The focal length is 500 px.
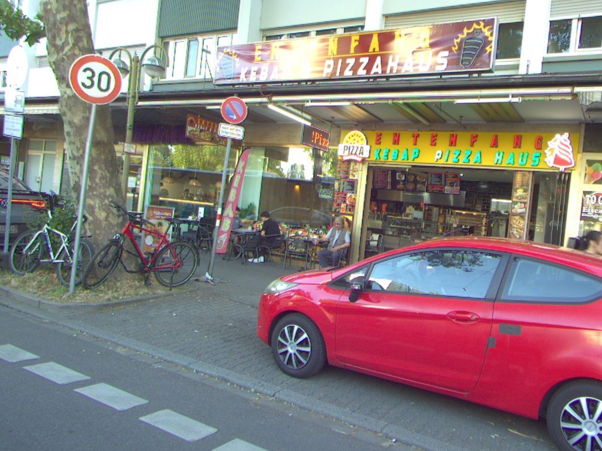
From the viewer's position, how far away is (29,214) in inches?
310

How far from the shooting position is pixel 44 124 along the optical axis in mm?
16973

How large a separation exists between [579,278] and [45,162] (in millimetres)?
19102

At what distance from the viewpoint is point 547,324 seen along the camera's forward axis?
344cm

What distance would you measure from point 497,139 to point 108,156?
22.0 ft

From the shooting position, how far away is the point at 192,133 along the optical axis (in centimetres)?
1171

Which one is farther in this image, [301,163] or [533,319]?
[301,163]

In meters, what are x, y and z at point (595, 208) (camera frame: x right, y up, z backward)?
(5.17, 0.28, -8.21)

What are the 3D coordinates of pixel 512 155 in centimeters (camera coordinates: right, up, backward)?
(398, 127, -894)

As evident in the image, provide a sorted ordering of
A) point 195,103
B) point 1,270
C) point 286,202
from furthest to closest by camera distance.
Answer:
point 286,202 → point 195,103 → point 1,270

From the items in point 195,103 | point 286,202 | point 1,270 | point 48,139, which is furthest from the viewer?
point 48,139

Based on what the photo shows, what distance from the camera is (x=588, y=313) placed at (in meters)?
3.36

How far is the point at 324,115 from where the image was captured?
35.7 ft

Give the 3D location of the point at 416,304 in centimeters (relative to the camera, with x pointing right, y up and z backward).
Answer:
(95, -62, -397)

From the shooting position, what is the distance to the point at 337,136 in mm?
11343

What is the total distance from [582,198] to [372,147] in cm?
437

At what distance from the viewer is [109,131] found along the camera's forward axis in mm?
6611

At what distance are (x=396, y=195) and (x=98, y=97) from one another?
1096 cm

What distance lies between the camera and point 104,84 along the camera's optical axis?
6.52m

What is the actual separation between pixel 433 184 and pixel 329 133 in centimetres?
386

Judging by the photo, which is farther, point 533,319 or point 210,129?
point 210,129

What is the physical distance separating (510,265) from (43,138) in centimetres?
1859

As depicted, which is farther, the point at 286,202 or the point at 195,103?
the point at 286,202
